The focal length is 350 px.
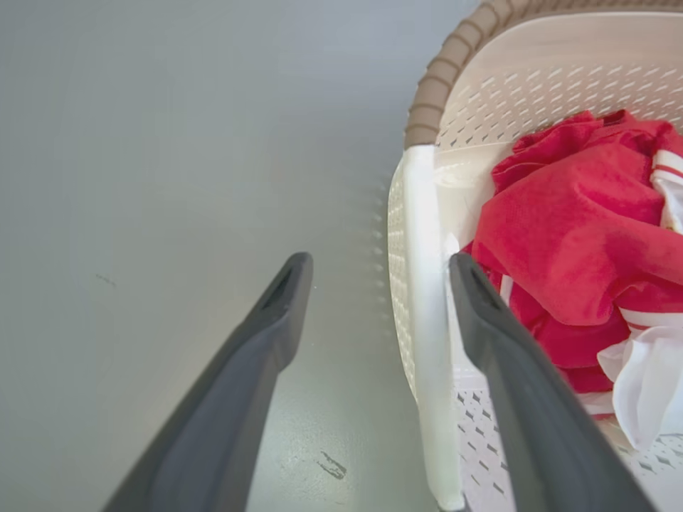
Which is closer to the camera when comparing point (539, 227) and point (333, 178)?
point (539, 227)

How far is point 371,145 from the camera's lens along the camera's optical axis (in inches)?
9.75

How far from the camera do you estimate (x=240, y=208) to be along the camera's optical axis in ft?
0.833

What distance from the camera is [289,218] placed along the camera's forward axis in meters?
0.252

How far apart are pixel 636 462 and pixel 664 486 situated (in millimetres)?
15

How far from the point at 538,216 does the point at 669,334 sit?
0.084 metres

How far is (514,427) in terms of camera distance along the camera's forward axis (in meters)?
0.062

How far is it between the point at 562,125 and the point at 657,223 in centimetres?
7.5

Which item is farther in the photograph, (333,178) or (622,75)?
(333,178)

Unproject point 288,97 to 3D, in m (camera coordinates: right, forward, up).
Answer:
(-0.038, 0.249, 0.115)

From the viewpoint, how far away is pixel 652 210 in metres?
0.169

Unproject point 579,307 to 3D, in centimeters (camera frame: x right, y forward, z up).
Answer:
(12.4, 17.2, -2.7)

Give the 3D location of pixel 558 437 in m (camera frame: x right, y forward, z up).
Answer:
(0.035, 0.053, -0.029)

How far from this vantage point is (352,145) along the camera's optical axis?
0.249m

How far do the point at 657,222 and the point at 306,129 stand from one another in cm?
22.4

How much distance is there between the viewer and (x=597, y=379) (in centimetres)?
19.2

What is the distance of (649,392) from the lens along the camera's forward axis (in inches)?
6.04

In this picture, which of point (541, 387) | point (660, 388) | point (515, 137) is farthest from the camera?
point (515, 137)

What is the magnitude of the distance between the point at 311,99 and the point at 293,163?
0.159 feet

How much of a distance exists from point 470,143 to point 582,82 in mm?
65

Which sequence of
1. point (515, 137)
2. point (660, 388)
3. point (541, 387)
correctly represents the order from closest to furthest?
point (541, 387), point (660, 388), point (515, 137)

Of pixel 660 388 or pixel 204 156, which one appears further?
pixel 204 156

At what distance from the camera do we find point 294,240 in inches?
9.83
